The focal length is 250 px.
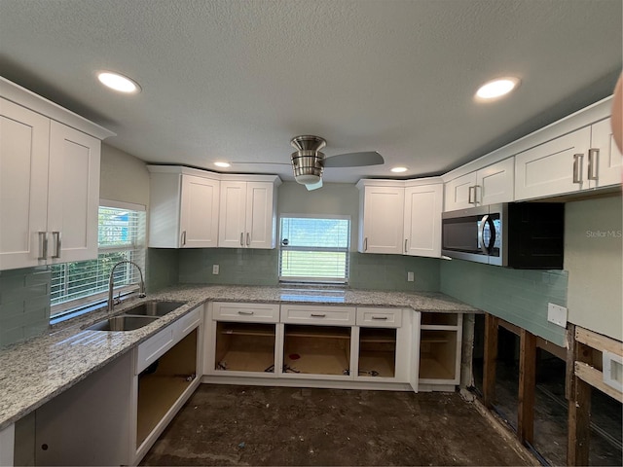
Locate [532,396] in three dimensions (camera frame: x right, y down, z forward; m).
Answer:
(1.62, 1.19, 1.84)

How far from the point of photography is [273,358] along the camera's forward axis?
272cm

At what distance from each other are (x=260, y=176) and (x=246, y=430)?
235 cm

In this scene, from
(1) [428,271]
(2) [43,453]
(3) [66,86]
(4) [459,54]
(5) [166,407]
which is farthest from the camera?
(1) [428,271]

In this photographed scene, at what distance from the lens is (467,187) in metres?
2.17

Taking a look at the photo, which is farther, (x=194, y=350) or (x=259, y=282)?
(x=259, y=282)

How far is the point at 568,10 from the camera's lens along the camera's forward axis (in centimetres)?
76

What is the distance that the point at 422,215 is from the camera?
270cm

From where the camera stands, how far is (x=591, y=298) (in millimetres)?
1435

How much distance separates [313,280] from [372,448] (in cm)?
175

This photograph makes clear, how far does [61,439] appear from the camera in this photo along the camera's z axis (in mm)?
1487

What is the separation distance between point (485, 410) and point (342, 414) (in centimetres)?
125

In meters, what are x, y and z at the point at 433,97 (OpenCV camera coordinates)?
(0.60, -0.67, 1.25)

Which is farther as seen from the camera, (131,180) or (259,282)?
(259,282)

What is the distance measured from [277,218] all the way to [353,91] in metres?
2.16

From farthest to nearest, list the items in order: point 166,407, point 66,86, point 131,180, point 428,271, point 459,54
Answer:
point 428,271
point 131,180
point 166,407
point 66,86
point 459,54

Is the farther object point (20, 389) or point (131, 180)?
point (131, 180)

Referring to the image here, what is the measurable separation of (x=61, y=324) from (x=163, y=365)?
926 millimetres

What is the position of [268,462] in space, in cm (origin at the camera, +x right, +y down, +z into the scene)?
(-29, 153, 168)

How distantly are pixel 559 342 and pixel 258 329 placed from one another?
97.5 inches

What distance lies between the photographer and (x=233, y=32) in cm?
88

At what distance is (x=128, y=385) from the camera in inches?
59.0

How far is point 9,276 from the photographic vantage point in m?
1.41
